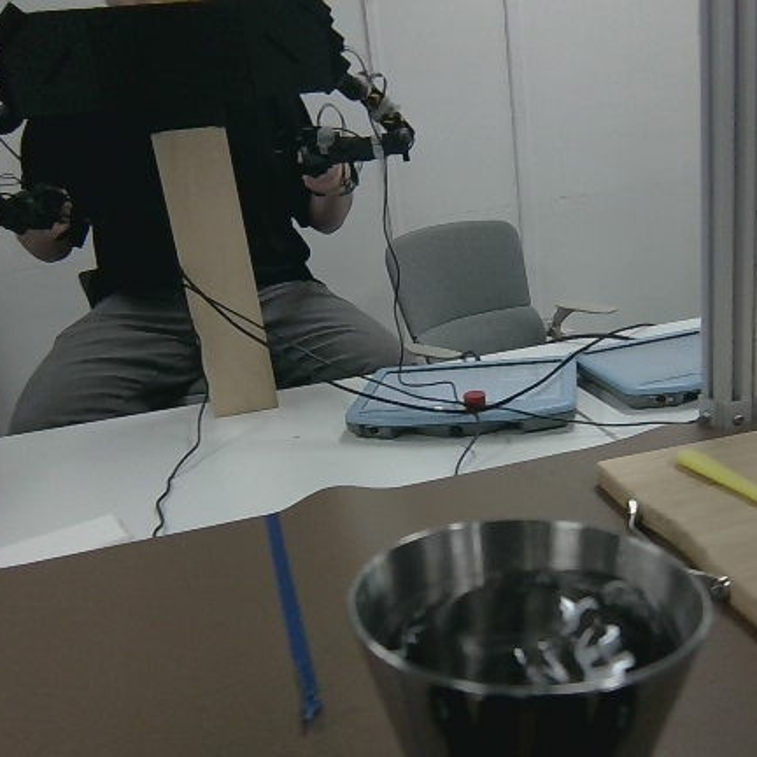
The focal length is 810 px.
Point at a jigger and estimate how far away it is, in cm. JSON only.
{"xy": [533, 643], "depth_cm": 13.3}
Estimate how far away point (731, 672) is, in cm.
39.4
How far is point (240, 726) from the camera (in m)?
0.393
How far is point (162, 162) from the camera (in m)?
1.069
